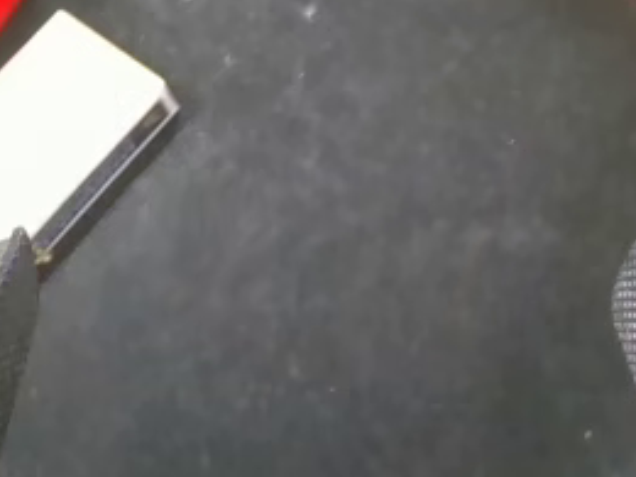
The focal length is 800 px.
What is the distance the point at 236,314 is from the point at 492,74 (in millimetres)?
122

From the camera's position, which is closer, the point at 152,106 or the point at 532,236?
the point at 532,236

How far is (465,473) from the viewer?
0.235 m

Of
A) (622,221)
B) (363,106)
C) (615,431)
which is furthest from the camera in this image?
(363,106)

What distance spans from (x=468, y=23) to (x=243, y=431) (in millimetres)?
165

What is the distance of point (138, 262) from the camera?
0.280 metres

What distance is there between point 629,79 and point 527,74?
0.033 meters

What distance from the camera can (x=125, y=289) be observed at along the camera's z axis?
277 millimetres

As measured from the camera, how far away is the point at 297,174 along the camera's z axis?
0.930ft

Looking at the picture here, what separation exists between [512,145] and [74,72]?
0.162 meters

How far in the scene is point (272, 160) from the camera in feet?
0.943

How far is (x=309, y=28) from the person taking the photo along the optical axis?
0.308m

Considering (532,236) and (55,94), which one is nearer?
(532,236)

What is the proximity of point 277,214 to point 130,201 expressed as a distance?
0.185ft

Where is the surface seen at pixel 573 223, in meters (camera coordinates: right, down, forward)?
(0.081, -0.004, 0.260)

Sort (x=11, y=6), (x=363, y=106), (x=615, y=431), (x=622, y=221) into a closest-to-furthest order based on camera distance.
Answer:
(x=615, y=431), (x=622, y=221), (x=363, y=106), (x=11, y=6)

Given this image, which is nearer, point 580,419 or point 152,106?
point 580,419

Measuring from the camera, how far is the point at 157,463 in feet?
0.823

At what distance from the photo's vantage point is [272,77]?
0.991 ft

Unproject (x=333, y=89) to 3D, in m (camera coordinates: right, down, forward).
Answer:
(0.005, -0.053, 0.295)

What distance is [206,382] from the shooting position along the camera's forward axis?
258 mm

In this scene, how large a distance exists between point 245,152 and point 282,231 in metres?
0.035

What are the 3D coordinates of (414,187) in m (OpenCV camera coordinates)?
(0.032, -0.017, 0.274)
